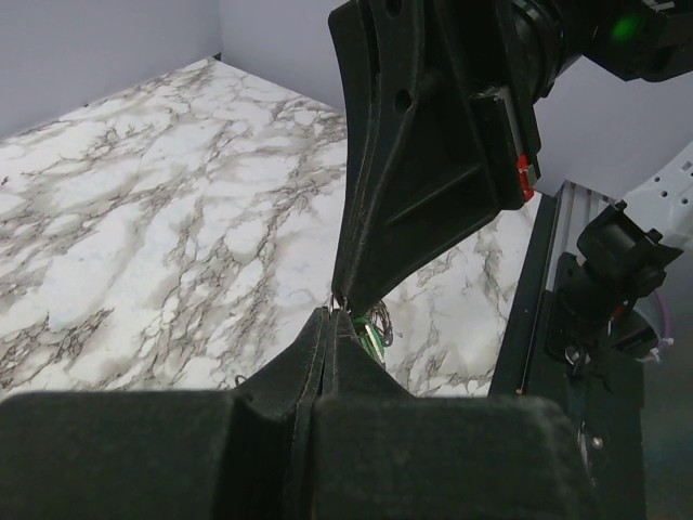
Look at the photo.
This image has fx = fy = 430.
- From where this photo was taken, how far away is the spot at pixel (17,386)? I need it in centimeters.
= 36.1
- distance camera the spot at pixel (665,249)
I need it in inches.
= 16.6
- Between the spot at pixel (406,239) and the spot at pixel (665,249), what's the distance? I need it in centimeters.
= 38.6
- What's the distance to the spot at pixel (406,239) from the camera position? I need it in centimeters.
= 17.3
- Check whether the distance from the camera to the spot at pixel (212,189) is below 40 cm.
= No.
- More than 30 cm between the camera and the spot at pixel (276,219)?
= Yes.
